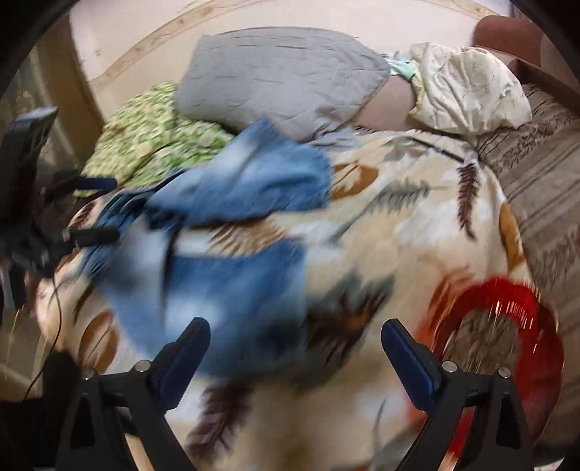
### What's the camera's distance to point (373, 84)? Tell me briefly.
Estimated at 16.1 inches.

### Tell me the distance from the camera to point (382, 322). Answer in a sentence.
It's 8.4 inches away.

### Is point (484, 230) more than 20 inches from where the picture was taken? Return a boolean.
False

